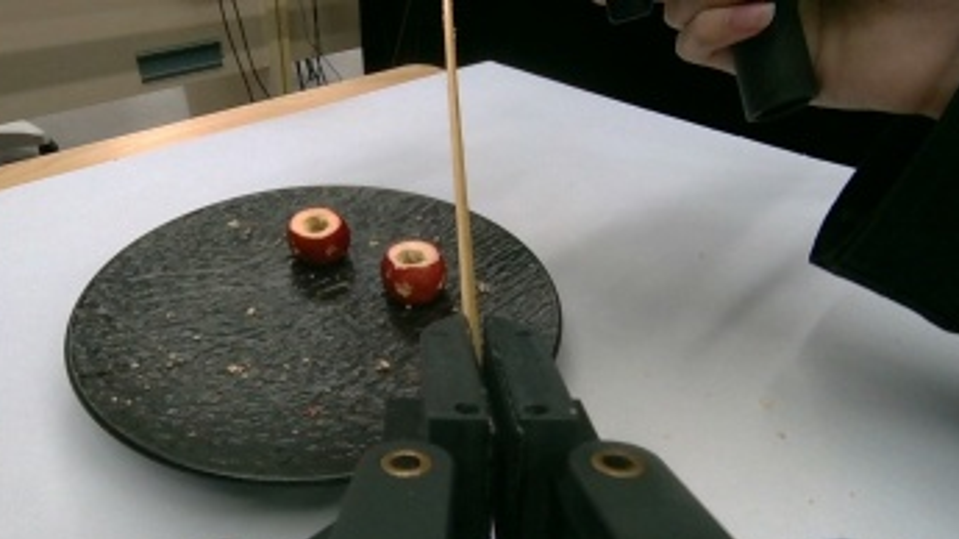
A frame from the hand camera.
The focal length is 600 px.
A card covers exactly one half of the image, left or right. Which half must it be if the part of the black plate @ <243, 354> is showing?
right
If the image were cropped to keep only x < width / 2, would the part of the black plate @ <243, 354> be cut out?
no
